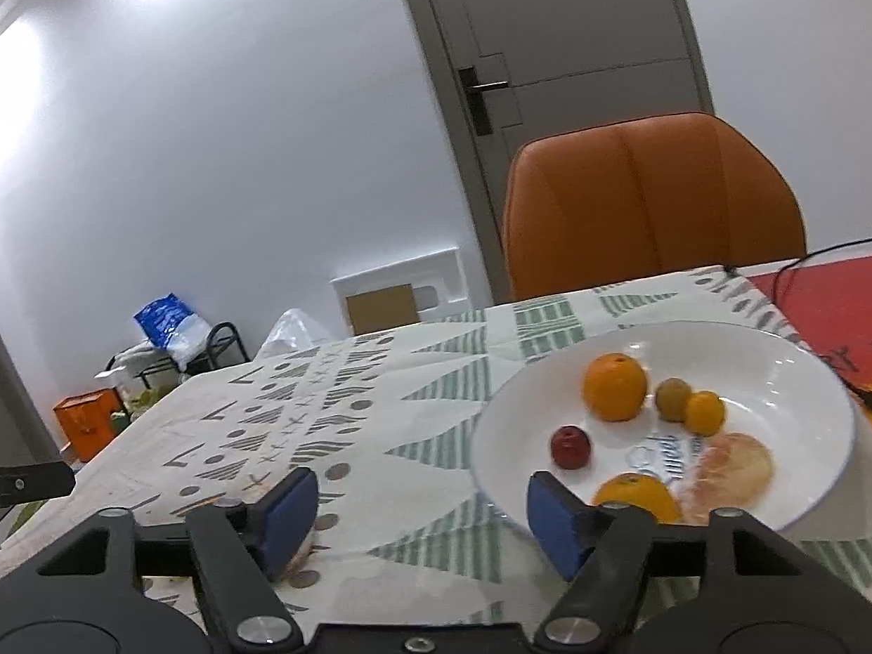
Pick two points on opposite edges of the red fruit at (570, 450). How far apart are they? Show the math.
Physical span ~ 2.5 cm
Edge pixels: (570, 425), (570, 470)
Apparent span = 470 - 425 = 45 px
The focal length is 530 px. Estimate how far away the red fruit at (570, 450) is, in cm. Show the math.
Distance from the camera = focal length * physical span / apparent span = 530 * 2.5 / 45 = 29.4 cm
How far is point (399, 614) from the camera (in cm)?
22.6
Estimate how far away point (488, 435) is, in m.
0.285
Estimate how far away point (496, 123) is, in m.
1.559
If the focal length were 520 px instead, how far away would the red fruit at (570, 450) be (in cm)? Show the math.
Distance from the camera = focal length * physical span / apparent span = 520 * 2.5 / 45 = 28.9 cm
